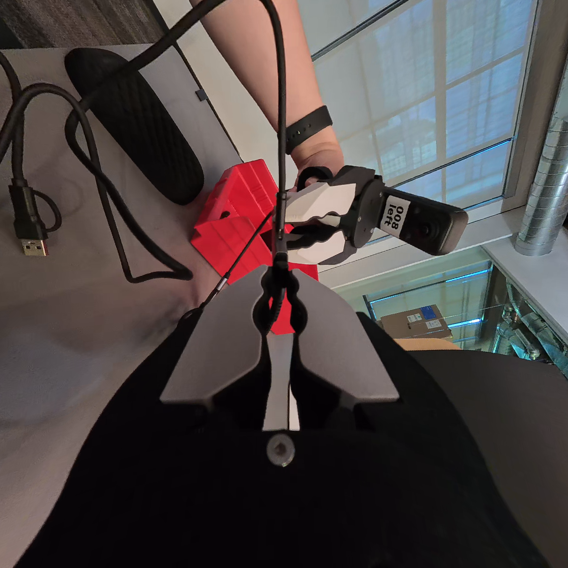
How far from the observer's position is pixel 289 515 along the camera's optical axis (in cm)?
4.2

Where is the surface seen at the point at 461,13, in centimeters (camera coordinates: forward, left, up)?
(195.1, -145.2, 221.5)

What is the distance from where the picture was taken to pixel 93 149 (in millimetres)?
180

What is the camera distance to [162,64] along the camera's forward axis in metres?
0.420

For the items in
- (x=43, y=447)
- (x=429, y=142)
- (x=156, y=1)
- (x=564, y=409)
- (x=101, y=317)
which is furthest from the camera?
(x=429, y=142)

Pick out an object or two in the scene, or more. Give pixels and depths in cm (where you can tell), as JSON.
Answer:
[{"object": "grey table", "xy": [61, 307], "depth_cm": 18.3}, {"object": "black cable plug", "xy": [280, 261]}, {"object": "loose USB-A plug", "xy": [30, 230], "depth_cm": 16.5}, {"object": "hub", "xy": [280, 221], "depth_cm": 16.6}]

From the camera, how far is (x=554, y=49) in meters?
2.027

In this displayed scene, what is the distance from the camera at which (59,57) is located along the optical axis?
243mm

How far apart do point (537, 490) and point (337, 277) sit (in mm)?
3434

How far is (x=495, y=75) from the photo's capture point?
2.223m

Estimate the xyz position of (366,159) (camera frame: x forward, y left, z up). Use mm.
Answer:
(2776, -963, 1452)

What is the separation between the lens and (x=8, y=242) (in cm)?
16.6

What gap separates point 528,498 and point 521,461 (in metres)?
0.047

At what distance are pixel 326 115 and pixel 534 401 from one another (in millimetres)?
586

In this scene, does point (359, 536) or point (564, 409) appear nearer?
point (359, 536)

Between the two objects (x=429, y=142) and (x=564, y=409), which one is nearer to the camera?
(x=564, y=409)

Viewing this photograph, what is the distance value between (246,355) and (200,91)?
0.651m

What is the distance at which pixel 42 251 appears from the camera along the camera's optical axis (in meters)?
0.176
